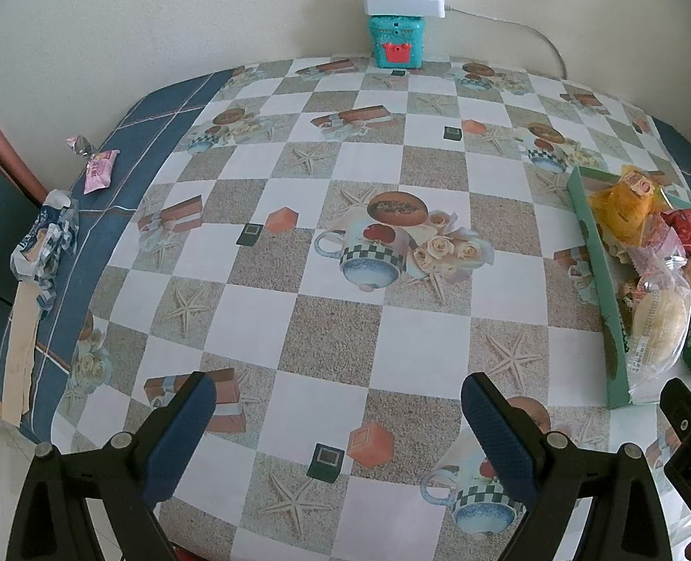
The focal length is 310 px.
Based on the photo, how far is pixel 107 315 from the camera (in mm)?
254

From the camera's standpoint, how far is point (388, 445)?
0.591 feet

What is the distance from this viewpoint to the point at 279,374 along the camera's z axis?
21.1 cm

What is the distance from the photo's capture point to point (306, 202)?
28.2 cm

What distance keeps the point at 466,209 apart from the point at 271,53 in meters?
0.475

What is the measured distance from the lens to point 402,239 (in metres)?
0.250

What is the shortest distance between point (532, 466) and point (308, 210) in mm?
259

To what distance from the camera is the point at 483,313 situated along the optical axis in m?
0.214

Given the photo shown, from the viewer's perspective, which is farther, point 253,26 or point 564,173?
point 253,26

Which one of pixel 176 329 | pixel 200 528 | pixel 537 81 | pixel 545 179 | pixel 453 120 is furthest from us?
pixel 537 81

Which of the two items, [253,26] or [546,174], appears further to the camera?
[253,26]

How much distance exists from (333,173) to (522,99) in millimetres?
308

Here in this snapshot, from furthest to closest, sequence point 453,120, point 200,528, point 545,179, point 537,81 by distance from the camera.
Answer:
point 537,81
point 453,120
point 545,179
point 200,528

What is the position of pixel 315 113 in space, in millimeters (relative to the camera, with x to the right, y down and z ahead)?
(-36, -210, 351)

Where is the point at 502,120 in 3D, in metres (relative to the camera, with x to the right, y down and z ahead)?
(0.193, -0.197, 0.313)

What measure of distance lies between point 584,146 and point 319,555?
1.632ft

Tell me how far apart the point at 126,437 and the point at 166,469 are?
0.014m

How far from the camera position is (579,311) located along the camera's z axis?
0.201m

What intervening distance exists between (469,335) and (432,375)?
0.040 metres

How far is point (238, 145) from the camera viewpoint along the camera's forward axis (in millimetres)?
342

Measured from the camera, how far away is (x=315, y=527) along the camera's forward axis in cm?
15.5

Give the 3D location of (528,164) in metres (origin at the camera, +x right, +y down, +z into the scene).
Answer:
(0.196, -0.125, 0.276)

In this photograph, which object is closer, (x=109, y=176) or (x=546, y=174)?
(x=546, y=174)
